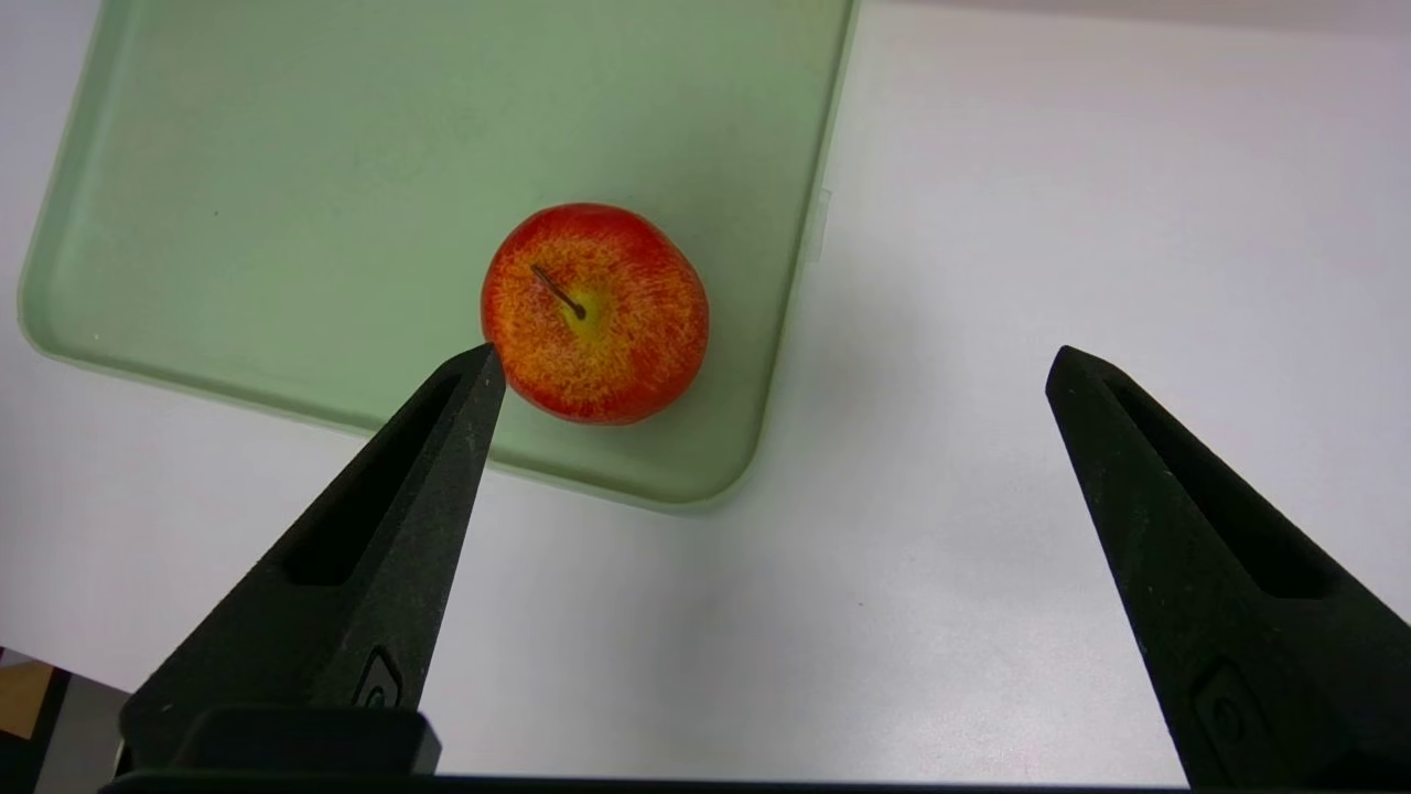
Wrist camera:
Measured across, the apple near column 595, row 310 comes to 7.6 cm.
